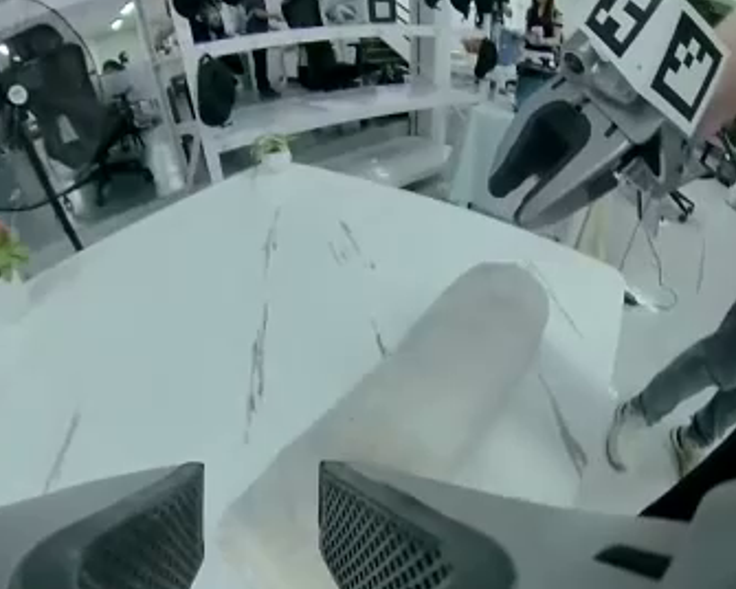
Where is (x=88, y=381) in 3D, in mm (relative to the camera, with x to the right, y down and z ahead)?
(-271, 90, 245)

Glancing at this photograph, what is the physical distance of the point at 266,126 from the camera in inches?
50.96

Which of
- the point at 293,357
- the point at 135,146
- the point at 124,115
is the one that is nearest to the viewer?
the point at 293,357

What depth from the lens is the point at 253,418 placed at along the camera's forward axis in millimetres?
248

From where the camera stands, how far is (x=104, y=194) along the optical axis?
163.9 cm

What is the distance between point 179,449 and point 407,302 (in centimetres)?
26.9

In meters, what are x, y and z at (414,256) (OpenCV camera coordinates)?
(0.060, -0.049, 0.440)

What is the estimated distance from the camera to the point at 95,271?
37.6cm

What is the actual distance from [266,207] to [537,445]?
1.595ft

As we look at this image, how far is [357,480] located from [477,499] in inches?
1.48

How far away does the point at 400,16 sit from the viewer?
5.490 ft

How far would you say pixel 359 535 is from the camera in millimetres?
93

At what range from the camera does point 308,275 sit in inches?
15.64

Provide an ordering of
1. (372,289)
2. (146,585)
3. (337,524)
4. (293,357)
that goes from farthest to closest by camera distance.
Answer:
(372,289), (293,357), (337,524), (146,585)

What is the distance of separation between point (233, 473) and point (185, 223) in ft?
1.413

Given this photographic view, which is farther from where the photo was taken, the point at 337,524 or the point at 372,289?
the point at 372,289

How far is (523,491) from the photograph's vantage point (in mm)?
228

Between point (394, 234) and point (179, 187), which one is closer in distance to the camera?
point (394, 234)

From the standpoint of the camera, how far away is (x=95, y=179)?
5.276ft

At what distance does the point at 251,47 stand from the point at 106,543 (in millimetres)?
1477

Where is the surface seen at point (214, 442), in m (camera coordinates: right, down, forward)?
(-0.115, 0.120, 0.227)

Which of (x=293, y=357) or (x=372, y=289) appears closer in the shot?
(x=293, y=357)

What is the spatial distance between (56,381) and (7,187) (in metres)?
1.212
